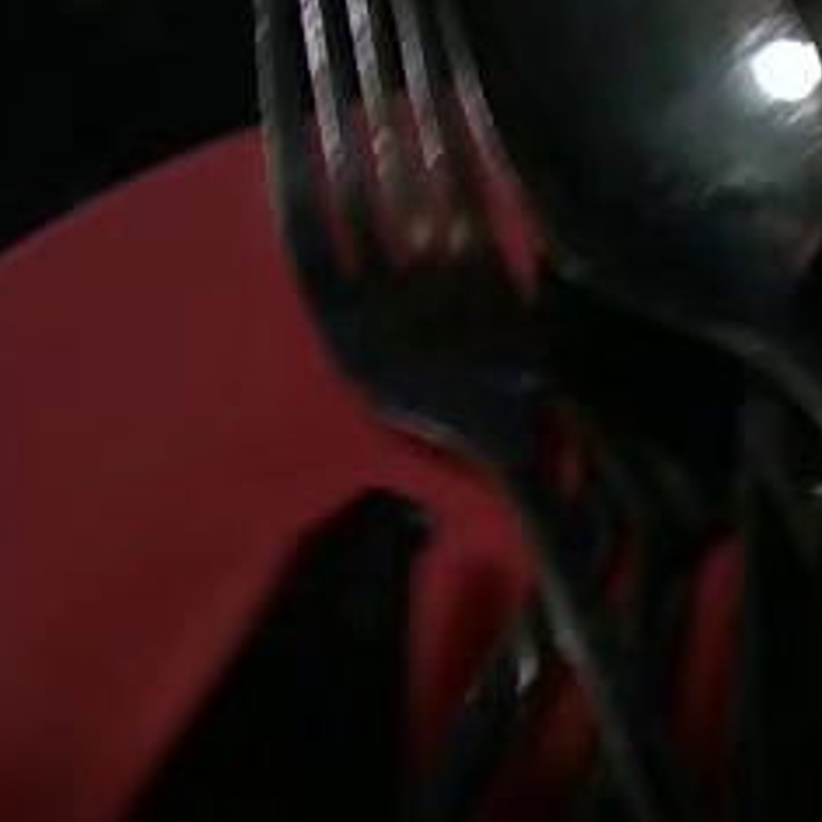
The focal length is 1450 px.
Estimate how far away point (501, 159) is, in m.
0.14
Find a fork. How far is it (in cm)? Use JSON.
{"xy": [417, 306], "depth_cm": 14.2}
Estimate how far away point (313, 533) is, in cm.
10.5
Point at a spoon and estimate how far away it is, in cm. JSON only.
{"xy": [641, 54], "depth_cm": 14.6}
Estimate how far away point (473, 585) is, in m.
0.14
